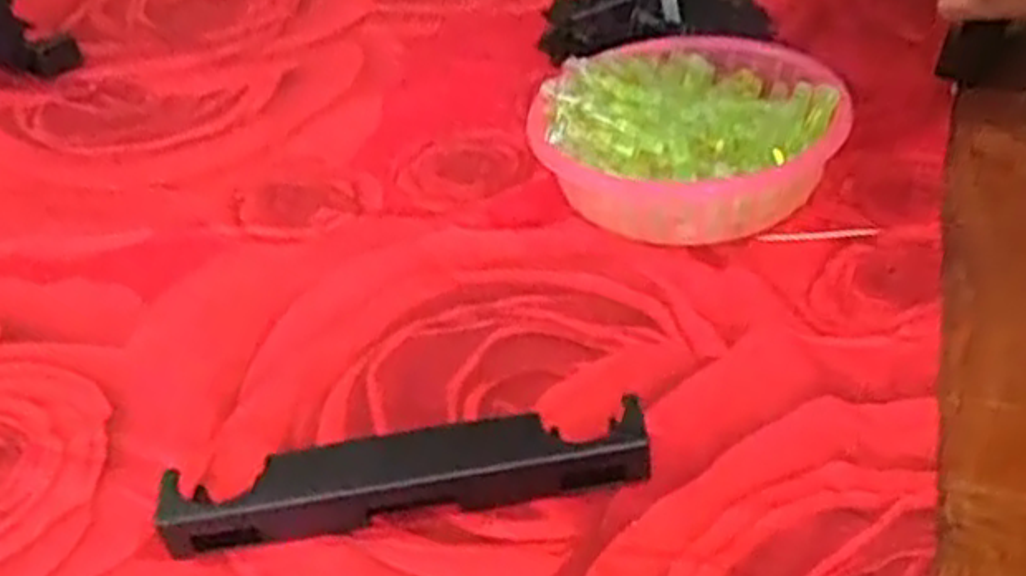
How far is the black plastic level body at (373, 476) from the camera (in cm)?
45.5
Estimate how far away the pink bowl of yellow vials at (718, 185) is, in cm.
61.3
